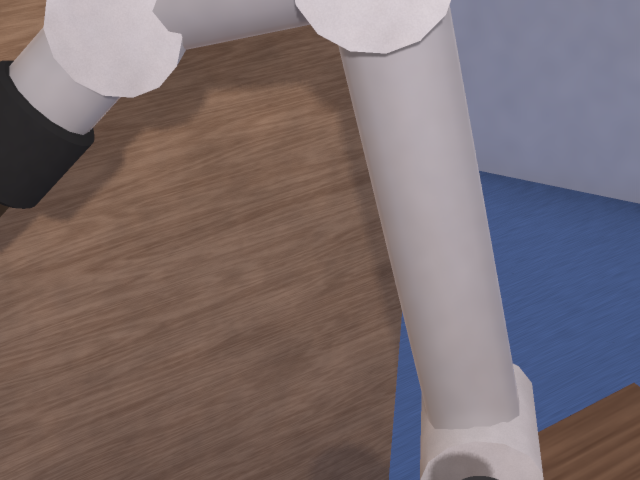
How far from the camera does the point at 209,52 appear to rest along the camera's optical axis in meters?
0.822

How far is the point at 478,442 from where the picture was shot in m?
0.555

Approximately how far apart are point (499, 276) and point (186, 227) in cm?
156.7

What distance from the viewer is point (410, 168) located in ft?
1.572

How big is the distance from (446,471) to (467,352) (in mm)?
79

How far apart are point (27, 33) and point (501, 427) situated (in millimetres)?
440

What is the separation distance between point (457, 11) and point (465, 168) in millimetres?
2193

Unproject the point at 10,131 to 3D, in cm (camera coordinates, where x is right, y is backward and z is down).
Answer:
(-16.4, -52.5, -5.7)

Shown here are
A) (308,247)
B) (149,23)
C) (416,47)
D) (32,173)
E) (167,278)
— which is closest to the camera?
(416,47)

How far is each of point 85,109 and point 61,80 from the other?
2.1 centimetres

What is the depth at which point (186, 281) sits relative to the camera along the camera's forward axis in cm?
92.4

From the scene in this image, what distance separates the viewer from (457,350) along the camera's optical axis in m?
0.536

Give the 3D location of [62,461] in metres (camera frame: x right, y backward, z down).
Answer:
(-0.244, -0.942, 0.210)

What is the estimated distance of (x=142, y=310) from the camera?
2.987 ft

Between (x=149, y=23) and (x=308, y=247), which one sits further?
(x=308, y=247)

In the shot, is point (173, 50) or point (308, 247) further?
point (308, 247)

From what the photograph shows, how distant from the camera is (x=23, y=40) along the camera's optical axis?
72.8cm

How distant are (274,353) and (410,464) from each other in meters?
0.881

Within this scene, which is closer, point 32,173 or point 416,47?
point 416,47

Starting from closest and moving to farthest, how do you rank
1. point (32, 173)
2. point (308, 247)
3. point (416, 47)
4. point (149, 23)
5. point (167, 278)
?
1. point (416, 47)
2. point (149, 23)
3. point (32, 173)
4. point (167, 278)
5. point (308, 247)

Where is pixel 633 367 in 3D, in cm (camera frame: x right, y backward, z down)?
(65.9, -208.6, 26.8)

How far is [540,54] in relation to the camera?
2.561 meters

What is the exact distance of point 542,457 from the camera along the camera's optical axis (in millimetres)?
752
